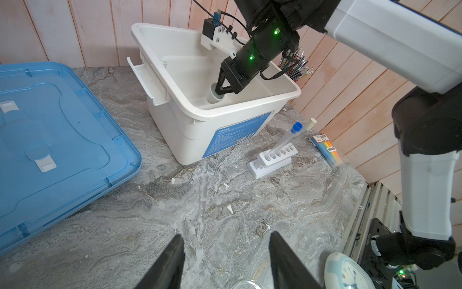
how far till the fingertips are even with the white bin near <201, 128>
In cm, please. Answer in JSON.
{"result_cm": 18.2}
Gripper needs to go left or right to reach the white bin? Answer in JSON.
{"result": "left"}
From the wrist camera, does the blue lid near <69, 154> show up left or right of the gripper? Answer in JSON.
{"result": "left"}
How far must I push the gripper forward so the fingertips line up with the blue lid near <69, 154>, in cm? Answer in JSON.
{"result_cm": 19.3}
